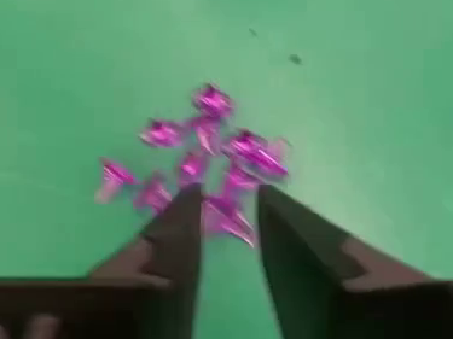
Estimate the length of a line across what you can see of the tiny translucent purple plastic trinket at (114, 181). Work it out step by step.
True size ~ 1.6 cm
Edges: (102, 180), (132, 184)
Apparent size = sqrt((132 - 102)**2 + (184 - 180)**2) = 30 px
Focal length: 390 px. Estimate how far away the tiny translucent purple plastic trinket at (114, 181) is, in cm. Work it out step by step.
Depth = focal length * true size / apparent size = 390 * 1.6 / 30 = 20.8 cm
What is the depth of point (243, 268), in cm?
18.6
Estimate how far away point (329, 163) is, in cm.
20.1
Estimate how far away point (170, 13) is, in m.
0.248
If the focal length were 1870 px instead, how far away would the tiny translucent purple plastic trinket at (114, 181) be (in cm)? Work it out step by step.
Depth = focal length * true size / apparent size = 1870 * 1.6 / 30 = 99.7 cm
